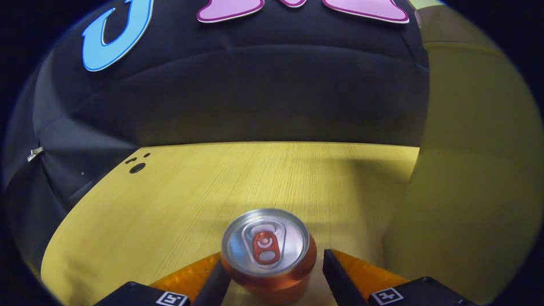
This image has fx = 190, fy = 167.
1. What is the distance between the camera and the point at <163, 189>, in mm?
Looking through the camera, the point at <163, 189> is about 330 mm away.
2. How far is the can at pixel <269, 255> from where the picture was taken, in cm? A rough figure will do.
The depth of the can at pixel <269, 255> is 9 cm.
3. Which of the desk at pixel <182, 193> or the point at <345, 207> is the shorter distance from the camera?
Of the desk at pixel <182, 193> and the point at <345, 207>, the one in front from the camera's view is the point at <345, 207>.
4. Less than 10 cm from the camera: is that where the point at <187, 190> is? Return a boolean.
false
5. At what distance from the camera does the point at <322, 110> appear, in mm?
The camera is separated from the point at <322, 110> by 359 mm.
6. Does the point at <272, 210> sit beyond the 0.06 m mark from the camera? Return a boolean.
true
